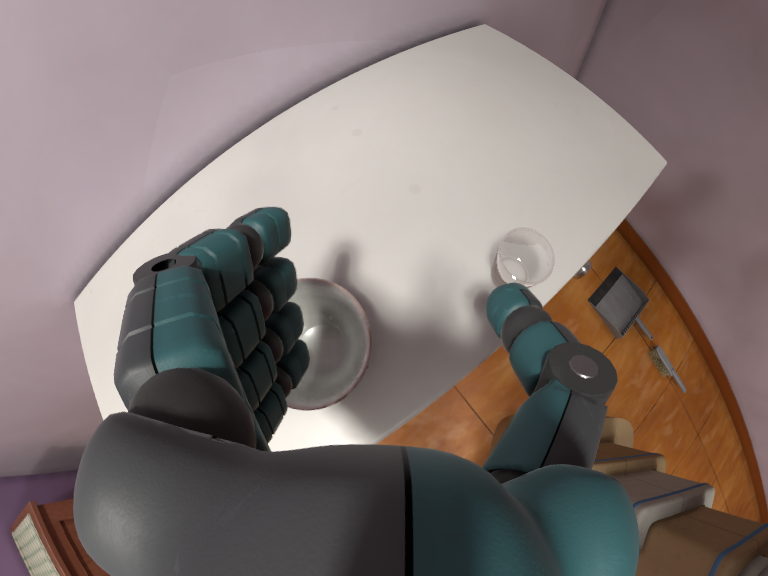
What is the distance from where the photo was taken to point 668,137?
26.73 inches

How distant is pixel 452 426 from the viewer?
103.0 cm

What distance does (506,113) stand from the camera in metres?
0.360

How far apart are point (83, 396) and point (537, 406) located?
973 millimetres

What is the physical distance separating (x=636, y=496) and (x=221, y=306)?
2.376 feet

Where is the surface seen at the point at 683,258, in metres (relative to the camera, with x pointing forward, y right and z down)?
(0.888, 1.248, -0.123)

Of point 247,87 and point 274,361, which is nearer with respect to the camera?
point 274,361

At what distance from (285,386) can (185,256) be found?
10.0cm

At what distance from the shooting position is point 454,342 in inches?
11.23

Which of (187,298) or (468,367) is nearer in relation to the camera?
(187,298)

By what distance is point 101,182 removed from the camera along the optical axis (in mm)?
278

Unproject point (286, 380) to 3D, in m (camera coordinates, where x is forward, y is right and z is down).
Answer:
(0.169, -0.056, 0.053)

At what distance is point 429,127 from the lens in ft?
1.180

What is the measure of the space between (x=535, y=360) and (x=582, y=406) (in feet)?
0.114

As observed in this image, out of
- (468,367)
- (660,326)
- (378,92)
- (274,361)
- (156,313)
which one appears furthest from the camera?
(660,326)

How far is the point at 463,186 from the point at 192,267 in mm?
304

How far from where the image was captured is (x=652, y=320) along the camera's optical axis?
3.435ft

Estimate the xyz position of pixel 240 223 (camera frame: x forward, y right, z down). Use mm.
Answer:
(128, -64, -29)

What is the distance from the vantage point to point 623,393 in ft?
3.223

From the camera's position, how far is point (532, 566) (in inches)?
0.77

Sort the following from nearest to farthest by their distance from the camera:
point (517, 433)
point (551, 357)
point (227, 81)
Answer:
point (517, 433) → point (551, 357) → point (227, 81)

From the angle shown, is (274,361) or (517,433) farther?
(274,361)

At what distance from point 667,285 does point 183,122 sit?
173.3 centimetres
